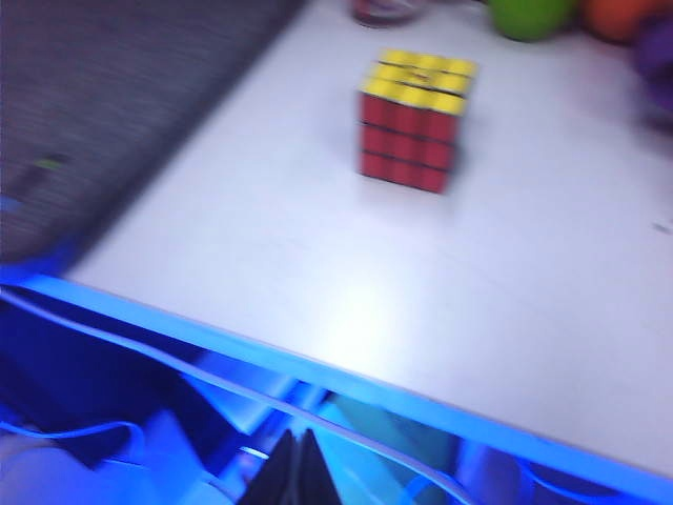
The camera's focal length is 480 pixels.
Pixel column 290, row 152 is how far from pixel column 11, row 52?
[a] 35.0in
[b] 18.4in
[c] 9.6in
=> c
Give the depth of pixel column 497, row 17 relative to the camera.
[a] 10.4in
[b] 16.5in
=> b
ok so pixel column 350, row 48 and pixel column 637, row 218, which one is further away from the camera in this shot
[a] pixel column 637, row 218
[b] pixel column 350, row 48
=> b
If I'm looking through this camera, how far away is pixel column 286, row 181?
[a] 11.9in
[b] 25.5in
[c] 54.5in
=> a
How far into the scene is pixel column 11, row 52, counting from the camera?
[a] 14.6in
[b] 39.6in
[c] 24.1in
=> a
